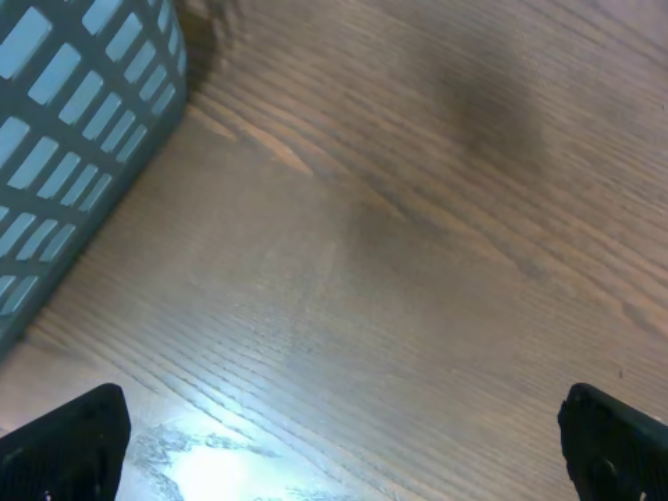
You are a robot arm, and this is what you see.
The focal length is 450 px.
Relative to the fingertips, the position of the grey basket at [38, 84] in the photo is higher.
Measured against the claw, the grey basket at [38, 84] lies left.
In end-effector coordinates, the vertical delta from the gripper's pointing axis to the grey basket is 54 mm up.
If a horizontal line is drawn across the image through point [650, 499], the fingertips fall above it.
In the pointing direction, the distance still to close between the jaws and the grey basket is 117 mm.
